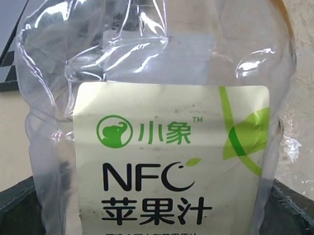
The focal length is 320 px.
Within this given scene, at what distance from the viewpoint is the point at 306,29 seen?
0.359 meters

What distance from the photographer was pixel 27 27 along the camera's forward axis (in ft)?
0.294

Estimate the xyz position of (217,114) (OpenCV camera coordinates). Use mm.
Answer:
(16, -1, 83)

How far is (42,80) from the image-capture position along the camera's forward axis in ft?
0.287

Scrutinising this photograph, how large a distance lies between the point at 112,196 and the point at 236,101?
4.3 cm

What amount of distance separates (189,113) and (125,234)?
4.2cm

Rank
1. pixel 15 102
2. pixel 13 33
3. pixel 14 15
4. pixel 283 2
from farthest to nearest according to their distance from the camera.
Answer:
pixel 14 15
pixel 13 33
pixel 15 102
pixel 283 2

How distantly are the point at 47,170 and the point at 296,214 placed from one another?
7.3cm

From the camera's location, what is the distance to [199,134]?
84 mm

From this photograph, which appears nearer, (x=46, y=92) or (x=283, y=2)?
(x=46, y=92)

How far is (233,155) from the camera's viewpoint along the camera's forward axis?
0.086 m

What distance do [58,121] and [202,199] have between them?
45mm

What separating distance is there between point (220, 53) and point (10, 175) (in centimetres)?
49.4

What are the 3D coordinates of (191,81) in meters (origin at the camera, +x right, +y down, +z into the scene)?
(0.009, -0.009, 0.082)

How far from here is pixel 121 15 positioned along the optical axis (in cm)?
9.1

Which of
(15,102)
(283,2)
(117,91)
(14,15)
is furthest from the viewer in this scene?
(14,15)

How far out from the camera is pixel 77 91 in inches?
3.29

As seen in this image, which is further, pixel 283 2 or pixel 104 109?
pixel 283 2

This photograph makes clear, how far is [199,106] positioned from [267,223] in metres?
0.058

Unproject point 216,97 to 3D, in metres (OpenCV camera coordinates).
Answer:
(0.015, -0.005, 0.082)

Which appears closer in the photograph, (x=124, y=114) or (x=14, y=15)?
(x=124, y=114)

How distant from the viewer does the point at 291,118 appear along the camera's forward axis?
32.2 cm

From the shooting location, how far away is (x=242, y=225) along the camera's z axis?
3.80 inches
